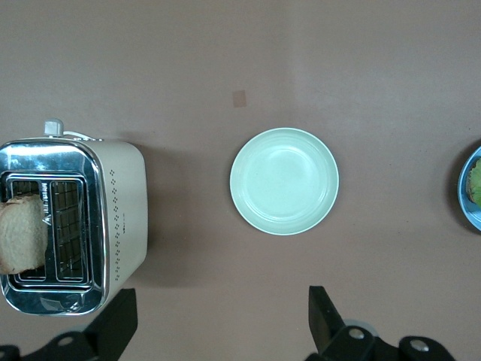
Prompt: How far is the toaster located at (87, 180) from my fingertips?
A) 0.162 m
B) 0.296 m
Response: B

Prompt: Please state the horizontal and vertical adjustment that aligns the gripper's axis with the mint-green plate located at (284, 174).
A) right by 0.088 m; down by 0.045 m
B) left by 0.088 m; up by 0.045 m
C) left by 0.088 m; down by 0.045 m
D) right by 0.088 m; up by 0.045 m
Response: D

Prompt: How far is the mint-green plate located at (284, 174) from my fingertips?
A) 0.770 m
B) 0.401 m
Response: B

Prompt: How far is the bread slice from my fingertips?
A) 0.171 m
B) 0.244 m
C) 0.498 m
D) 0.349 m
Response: D

